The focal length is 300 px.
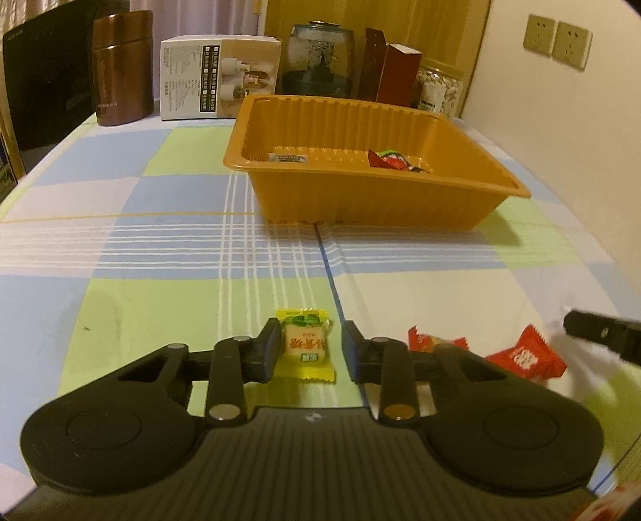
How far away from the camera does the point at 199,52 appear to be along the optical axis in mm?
344

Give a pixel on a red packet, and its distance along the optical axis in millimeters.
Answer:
(390,160), 270 millimeters

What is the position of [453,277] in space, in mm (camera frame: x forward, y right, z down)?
(226, 115, 20)

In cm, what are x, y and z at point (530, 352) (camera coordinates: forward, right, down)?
(14.1, 13.3, 6.1)

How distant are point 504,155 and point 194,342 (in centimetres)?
64.2

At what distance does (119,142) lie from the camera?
0.34 m

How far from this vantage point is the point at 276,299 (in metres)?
0.19

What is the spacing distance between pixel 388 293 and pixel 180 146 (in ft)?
1.02

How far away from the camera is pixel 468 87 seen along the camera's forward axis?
60.4 cm

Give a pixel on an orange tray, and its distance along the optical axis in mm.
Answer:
(373, 200), 230 mm

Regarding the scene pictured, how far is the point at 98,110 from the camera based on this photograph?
0.36 meters

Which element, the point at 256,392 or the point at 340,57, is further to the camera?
the point at 340,57

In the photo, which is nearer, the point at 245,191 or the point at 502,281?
the point at 502,281

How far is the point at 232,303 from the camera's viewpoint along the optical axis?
0.18 metres

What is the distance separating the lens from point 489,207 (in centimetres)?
24.6

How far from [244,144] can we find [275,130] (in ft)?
0.50

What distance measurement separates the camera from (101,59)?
30.4cm

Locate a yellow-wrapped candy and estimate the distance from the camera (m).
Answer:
[306,344], 0.159 m

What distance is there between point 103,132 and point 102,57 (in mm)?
127
